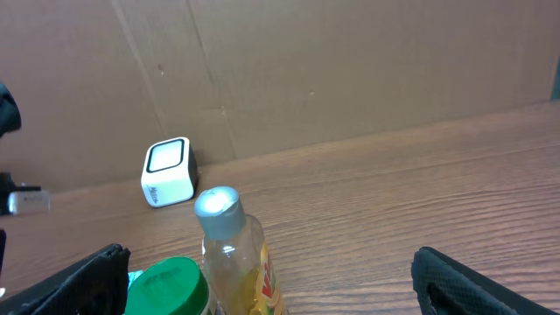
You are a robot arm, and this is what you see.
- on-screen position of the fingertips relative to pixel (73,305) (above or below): above
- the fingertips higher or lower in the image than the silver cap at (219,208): lower
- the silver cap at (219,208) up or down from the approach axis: down
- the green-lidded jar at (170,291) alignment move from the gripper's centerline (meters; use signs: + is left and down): 0.089, 0.127
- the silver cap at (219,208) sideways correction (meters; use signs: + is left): 0.038
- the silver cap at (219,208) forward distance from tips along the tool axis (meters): 0.080
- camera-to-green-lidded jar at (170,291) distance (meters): 0.232
